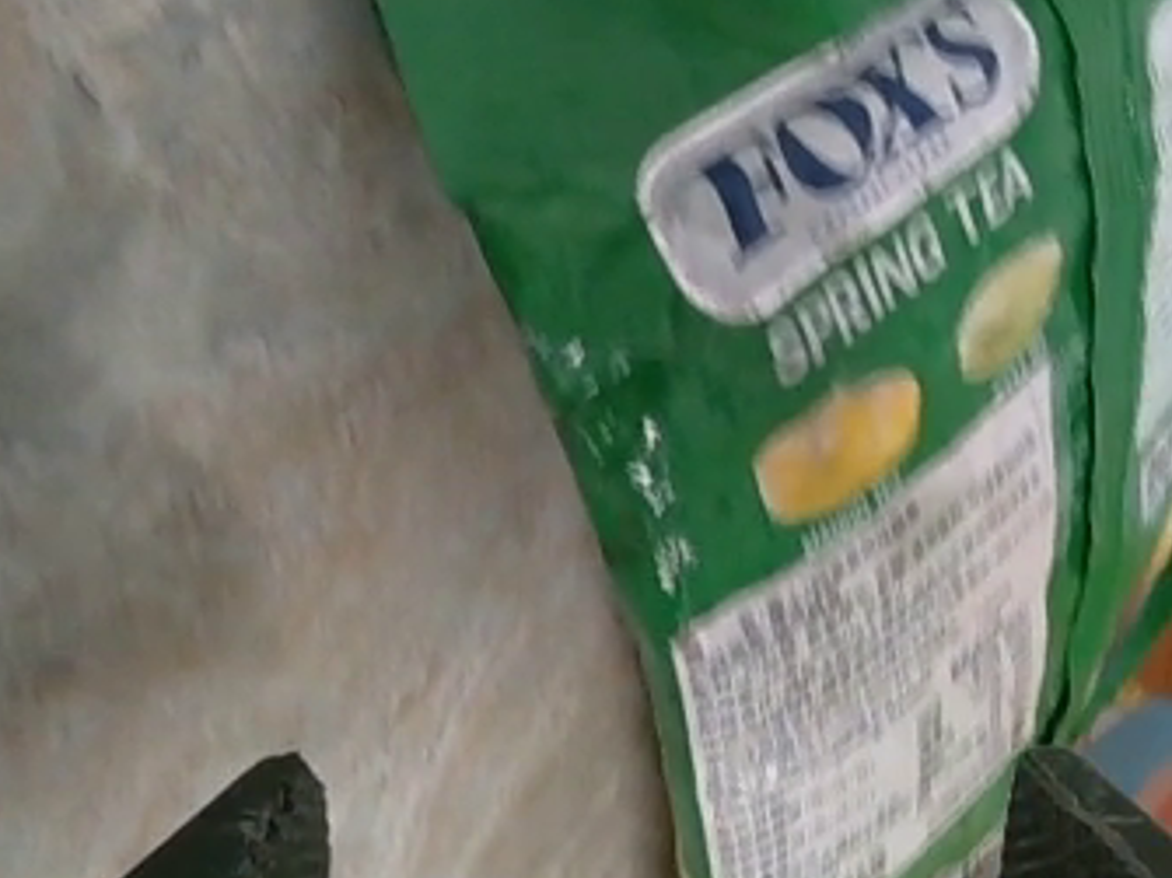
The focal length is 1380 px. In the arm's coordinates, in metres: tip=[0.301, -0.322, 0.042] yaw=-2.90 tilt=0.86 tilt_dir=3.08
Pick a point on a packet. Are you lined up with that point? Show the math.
Packet: pixel (844, 78)
Spot straight below the gripper: (358, 575)
Error right in the picture ≈ 0.039 m
Error up in the picture ≈ 0.037 m
Picture right, in the arm's axes = (cos(yaw), sin(yaw)) = (cos(-2.90), sin(-2.90)) = (-0.971, -0.239)
Picture up, in the arm's axes = (-sin(yaw), cos(yaw)) = (0.239, -0.971)
Move = error right × picture right + error up × picture up = 0.039 × (-0.971, -0.239) + 0.037 × (0.239, -0.971) = (-0.029, -0.045) m
Target = tip + move = (0.301, -0.322) + (-0.029, -0.045) = (0.272, -0.367) m
Length of the move = √((-0.029)² + (-0.045)²) = 0.054 m
Lined up (within 0.02 m)? 0.054 ≥ 0.02, so no
